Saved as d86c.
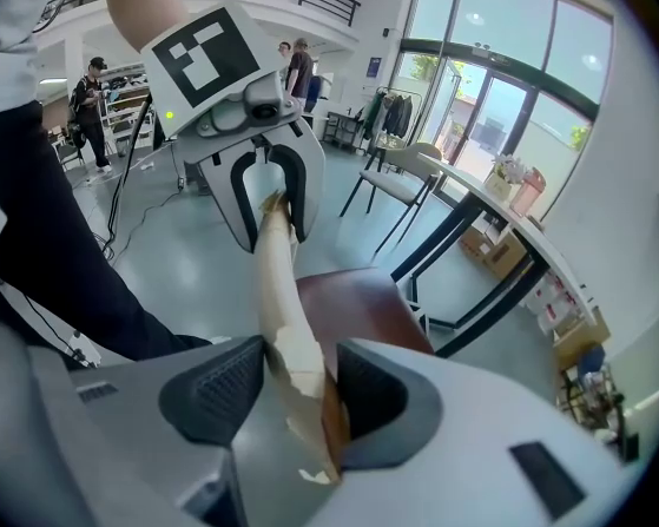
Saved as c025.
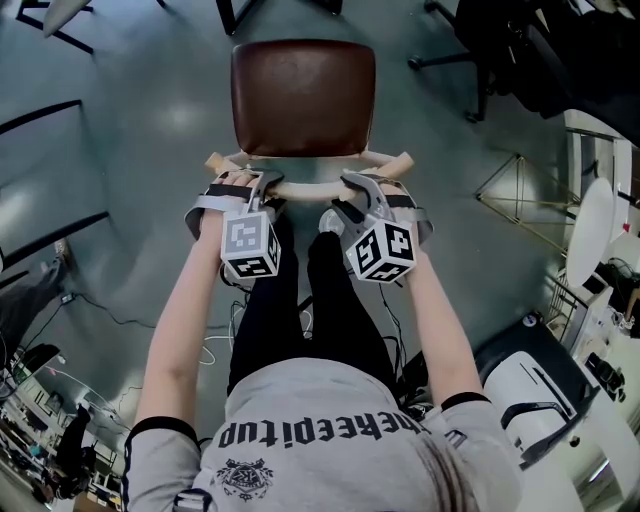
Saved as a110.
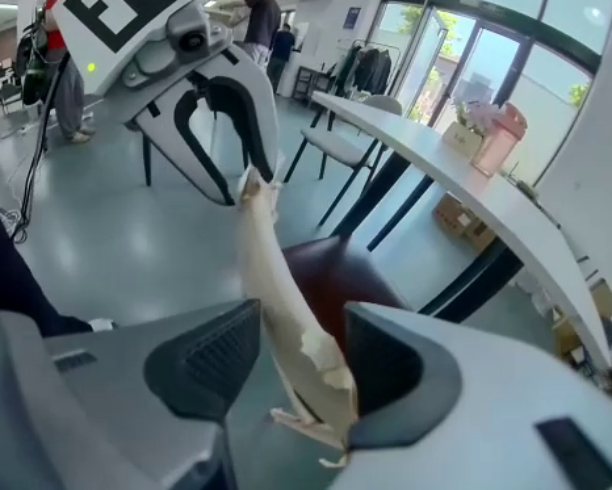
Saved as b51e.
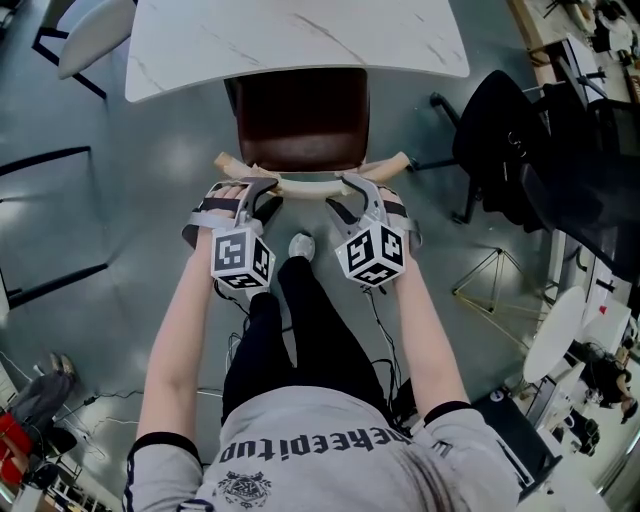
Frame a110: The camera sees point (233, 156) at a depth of 58.2 in.
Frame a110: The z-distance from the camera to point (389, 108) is 40.1 in.
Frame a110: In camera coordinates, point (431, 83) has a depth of 86.6 in.
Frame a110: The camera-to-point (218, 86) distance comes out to 4.9 in.
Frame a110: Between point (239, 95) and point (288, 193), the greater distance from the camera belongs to point (288, 193).
